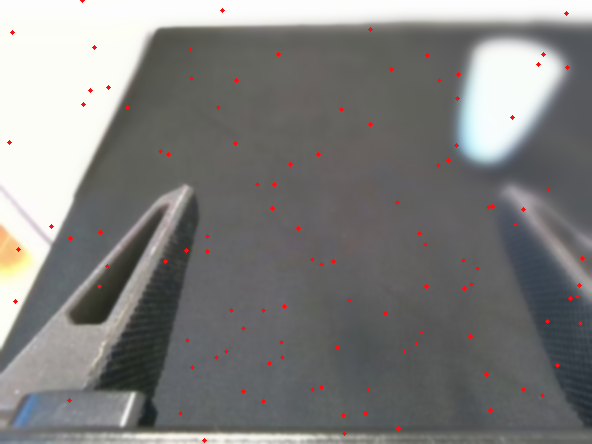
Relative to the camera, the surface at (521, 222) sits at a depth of 10.5 centimetres.
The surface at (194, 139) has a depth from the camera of 43.8 centimetres.
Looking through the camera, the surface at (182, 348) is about 29.5 centimetres away.
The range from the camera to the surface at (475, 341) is 29.3 centimetres.
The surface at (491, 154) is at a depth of 39.3 centimetres.
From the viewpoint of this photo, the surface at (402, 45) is 55.3 centimetres away.
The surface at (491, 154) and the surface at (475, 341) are 19.6 centimetres apart.
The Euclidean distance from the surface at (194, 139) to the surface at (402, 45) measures 32.7 centimetres.
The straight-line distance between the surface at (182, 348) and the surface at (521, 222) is 25.6 centimetres.
